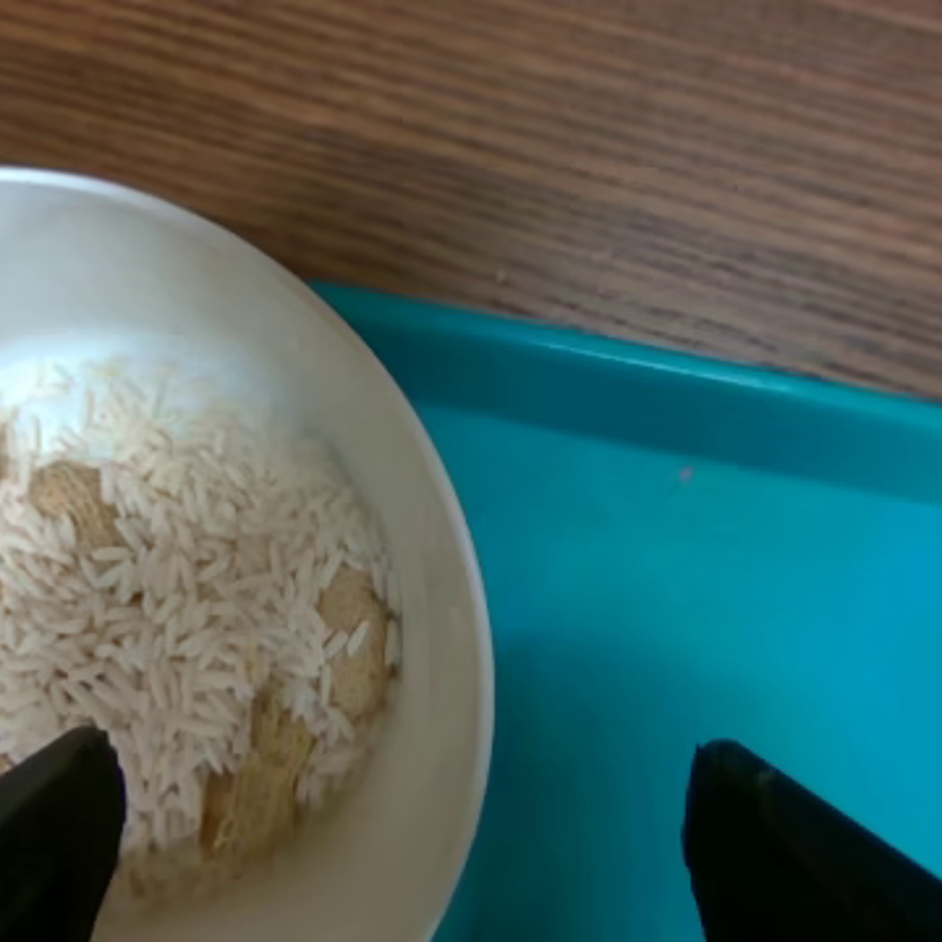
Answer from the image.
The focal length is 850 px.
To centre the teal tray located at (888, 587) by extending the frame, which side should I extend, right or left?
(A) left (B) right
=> B
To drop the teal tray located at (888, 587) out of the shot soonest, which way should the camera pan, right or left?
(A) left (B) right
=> A
